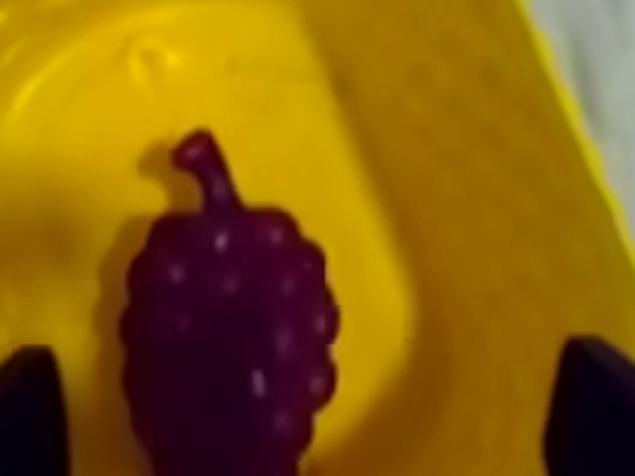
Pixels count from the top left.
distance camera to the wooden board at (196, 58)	no wooden board in view
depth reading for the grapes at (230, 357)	29.1 cm
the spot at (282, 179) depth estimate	33.8 cm
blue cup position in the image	not found
